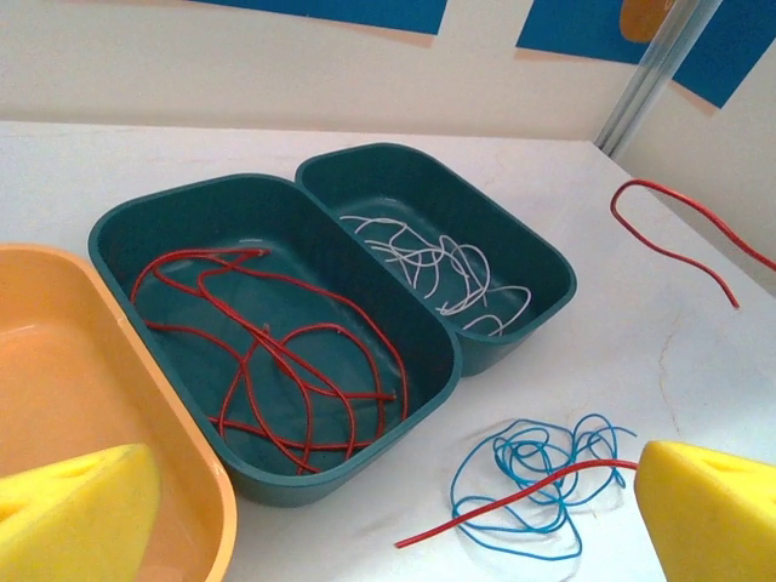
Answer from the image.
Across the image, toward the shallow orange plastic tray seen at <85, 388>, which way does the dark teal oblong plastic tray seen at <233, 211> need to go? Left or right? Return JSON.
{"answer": "left"}

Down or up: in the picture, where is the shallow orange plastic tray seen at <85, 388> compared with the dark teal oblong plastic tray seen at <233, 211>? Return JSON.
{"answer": "down"}

